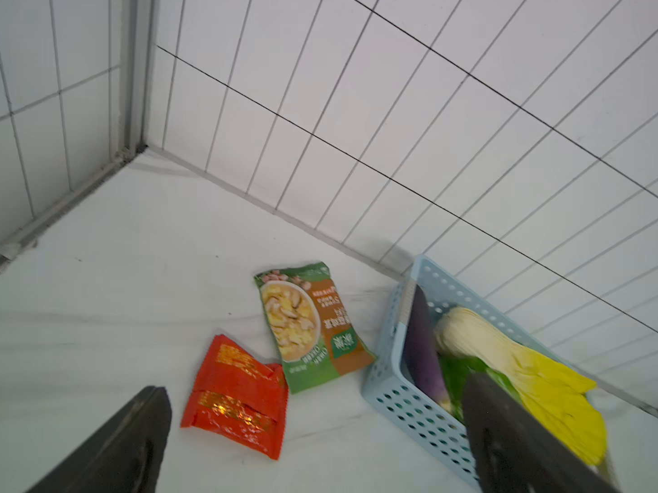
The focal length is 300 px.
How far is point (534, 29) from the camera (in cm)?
33.5
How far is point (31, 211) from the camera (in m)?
0.350
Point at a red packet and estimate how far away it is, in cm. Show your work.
Pixel: (236, 403)
Edge pixels: (196, 379), (285, 410)
Span in the image = √((285 - 196)² + (410 - 379)²) = 94 px
Real span ≈ 9.4 cm
Distance from the camera = focal length × real span / span in the image = 300 × 9.4 / 94 = 30.0 cm
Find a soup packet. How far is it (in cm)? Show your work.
Pixel: (324, 351)
Edge pixels: (295, 268), (334, 378)
Span in the image = √((334 - 295)² + (378 - 268)²) = 117 px
Real span ≈ 14.4 cm
Distance from the camera = focal length × real span / span in the image = 300 × 14.4 / 117 = 36.9 cm
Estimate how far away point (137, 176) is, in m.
0.442
